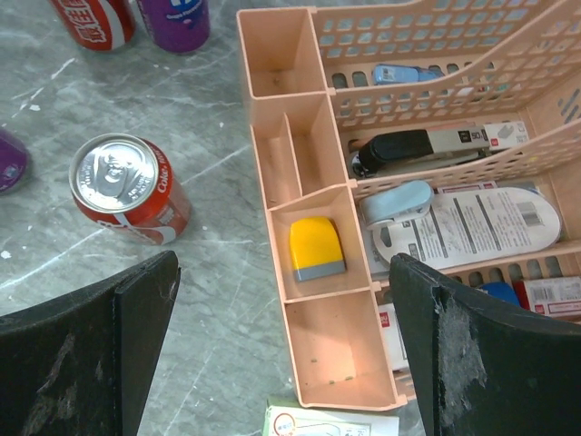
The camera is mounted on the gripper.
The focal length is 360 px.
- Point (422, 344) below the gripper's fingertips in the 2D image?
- Yes.
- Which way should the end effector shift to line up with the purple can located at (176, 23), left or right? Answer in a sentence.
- To reach the purple can located at (176, 23), the hand has to go left.
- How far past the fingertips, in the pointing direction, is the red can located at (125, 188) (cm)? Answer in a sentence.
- Counting only the direction the gripper points, the red can located at (125, 188) is ahead of the jaw tips by 7.4 cm.
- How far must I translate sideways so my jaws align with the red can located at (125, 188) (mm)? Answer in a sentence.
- To line the gripper up with the red can located at (125, 188), it needs to move 106 mm to the left.
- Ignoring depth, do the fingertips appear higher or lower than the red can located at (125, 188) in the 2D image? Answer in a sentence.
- In the 2D image, the fingertips appear lower than the red can located at (125, 188).
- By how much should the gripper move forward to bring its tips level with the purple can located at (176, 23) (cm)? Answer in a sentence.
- The forward distance from the fingertips along the gripper's axis to the purple can located at (176, 23) is 26.4 cm.
